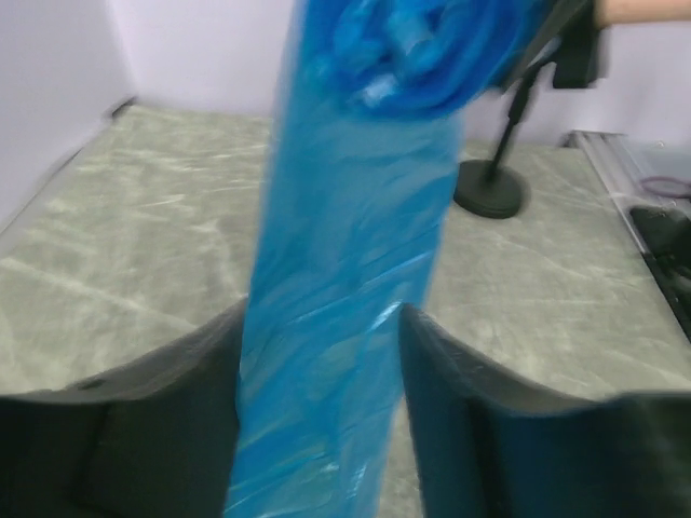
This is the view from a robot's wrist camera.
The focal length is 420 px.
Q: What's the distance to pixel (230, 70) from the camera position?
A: 25.2 inches
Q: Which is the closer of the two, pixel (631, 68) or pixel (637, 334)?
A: pixel (637, 334)
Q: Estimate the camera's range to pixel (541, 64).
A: 16.6 inches
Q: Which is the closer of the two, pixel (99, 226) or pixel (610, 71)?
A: pixel (99, 226)
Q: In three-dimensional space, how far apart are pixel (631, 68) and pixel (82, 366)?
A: 30.9 inches
